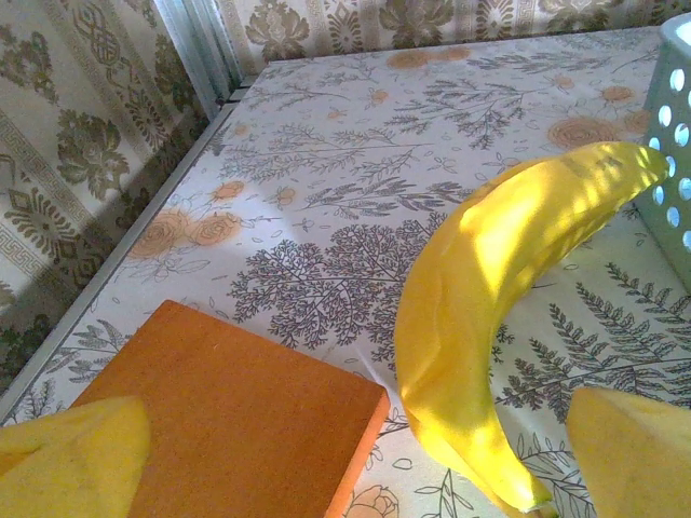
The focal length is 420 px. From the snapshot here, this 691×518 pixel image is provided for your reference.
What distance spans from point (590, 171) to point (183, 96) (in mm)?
404

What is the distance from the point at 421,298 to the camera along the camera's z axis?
133mm

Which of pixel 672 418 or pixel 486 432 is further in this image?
pixel 486 432

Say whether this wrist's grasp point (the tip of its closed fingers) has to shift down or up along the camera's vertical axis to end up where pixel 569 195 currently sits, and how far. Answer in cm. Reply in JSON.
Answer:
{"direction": "up", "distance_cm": 5.8}

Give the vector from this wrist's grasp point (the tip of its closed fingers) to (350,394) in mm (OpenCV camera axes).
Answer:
(-1, 16, 64)

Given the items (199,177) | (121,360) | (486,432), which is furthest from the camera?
(199,177)

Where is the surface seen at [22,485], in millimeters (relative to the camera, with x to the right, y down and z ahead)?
(-48, 33, 62)

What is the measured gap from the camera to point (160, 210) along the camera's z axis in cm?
29.2

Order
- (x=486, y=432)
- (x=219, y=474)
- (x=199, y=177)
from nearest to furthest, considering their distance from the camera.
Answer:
1. (x=486, y=432)
2. (x=219, y=474)
3. (x=199, y=177)

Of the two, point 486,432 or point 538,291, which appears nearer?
point 486,432

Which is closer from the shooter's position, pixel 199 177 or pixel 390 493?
pixel 390 493

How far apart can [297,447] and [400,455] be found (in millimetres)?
39

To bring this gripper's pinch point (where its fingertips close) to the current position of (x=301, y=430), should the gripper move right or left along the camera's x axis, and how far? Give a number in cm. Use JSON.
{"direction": "left", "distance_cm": 1.9}

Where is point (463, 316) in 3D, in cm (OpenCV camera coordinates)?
(3.4, 1.7, 12.3)

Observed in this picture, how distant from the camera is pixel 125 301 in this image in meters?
0.24

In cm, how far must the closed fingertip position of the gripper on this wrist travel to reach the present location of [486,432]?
4.5

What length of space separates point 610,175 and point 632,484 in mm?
122

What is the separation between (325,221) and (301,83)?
0.646ft

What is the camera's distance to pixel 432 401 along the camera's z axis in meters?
0.12

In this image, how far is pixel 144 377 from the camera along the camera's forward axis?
0.589 feet

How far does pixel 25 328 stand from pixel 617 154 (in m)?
0.36

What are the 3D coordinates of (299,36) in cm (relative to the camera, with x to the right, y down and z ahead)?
(-5.1, -23.0, 43.0)

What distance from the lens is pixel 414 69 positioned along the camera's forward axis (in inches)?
14.42

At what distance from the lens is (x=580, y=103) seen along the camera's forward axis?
289 mm

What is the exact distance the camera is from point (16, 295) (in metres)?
0.28

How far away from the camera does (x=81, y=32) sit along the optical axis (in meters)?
0.32

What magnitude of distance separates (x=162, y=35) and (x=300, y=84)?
147 mm
